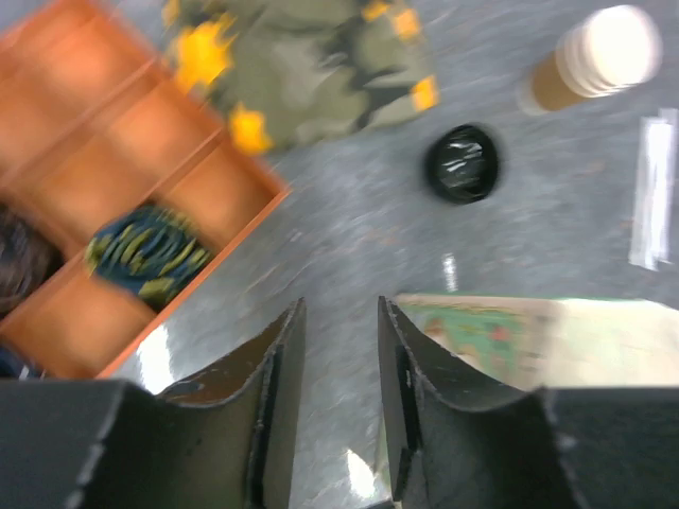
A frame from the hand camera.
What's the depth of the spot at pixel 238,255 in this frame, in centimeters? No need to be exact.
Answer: 44 centimeters
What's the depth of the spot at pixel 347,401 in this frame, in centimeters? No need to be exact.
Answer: 47 centimeters
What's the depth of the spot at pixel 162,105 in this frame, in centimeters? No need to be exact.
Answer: 42 centimeters
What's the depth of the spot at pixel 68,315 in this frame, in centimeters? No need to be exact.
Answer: 38 centimeters
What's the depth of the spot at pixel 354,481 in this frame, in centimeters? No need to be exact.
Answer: 47 centimeters
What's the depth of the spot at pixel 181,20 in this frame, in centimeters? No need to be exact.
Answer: 43 centimeters
